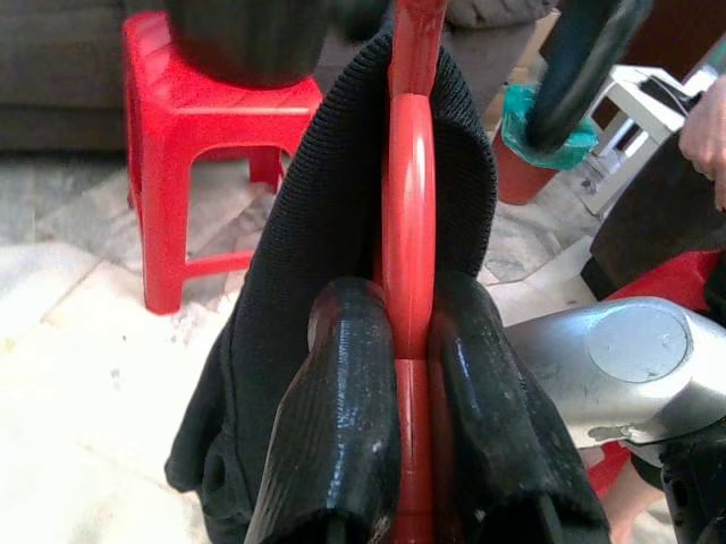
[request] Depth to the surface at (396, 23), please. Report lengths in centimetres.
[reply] About 8.2 cm
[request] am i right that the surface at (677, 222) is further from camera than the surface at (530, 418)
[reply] Yes
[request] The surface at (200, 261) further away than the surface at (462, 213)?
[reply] Yes
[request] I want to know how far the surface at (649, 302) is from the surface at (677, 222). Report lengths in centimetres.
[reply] About 86.1 cm
